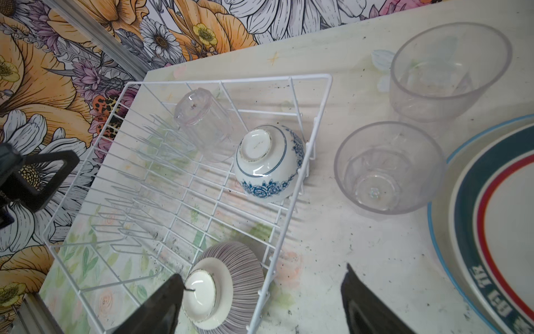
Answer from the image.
In the direction the gripper is pointing, how far off is the teal-and-red-rimmed white plate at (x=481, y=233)? Roughly is fine. Answer: 6 centimetres
How far does the hand need to go straight ahead to be even with the blue-and-white floral bowl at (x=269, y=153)? Roughly is fine. Answer: 16 centimetres
Which way is the teal-and-red-rimmed white plate from the gripper, left or right? Answer: right
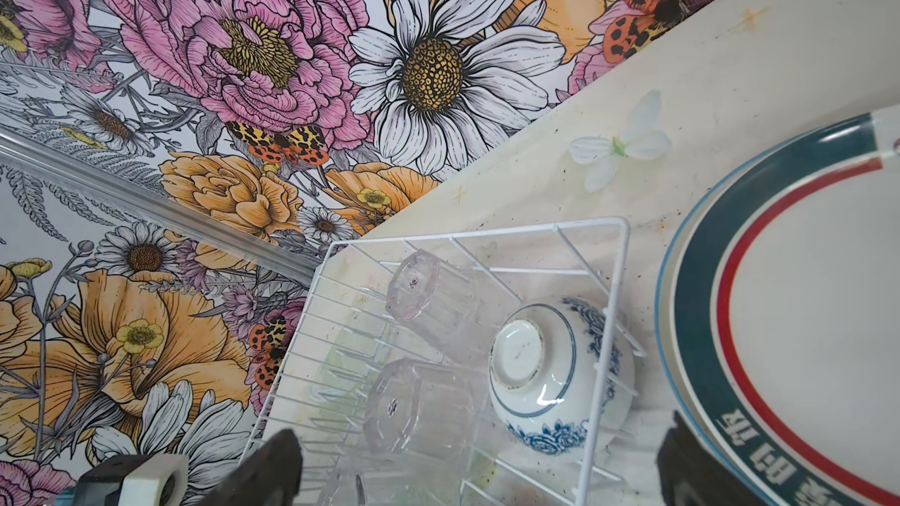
In the direction the gripper is pointing, how far off is the blue-and-white floral bowl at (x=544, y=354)? Roughly is fine. Answer: 12 centimetres
How far does the hand need to go straight ahead to be even with the teal-and-red-rimmed white plate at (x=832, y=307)? Roughly is fine. Answer: 9 centimetres
Which way is the teal-and-red-rimmed white plate from the gripper, left or right? Answer: right
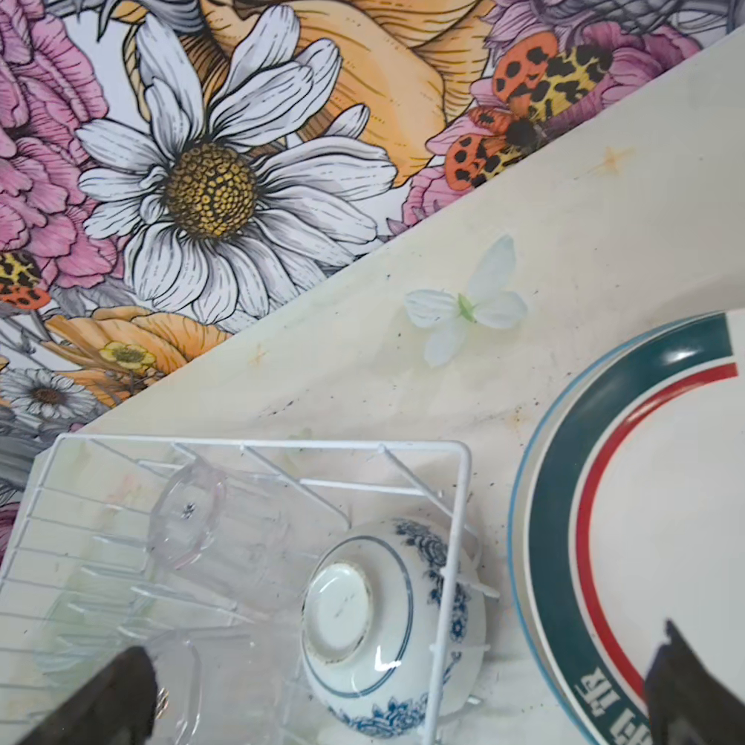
In the direction the gripper is pointing, how far off is the bowl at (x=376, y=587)? Roughly is fine. Answer: 13 centimetres
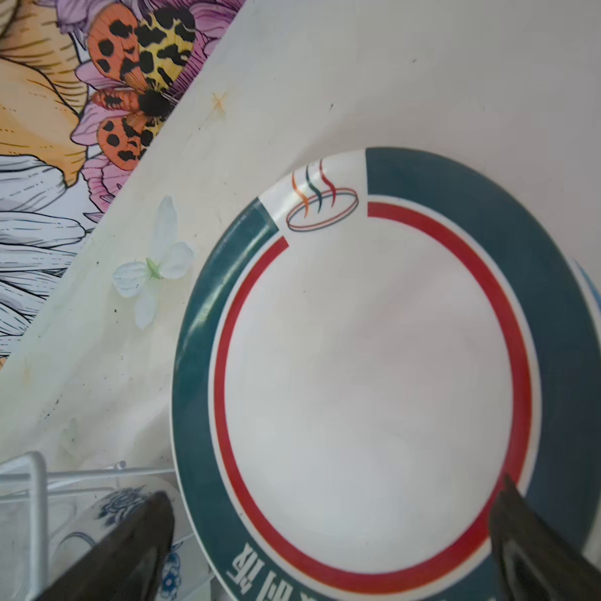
In the direction the gripper is pointing, how far off is the teal-and-red-rimmed white plate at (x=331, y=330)? Roughly is fine. Answer: 10 centimetres
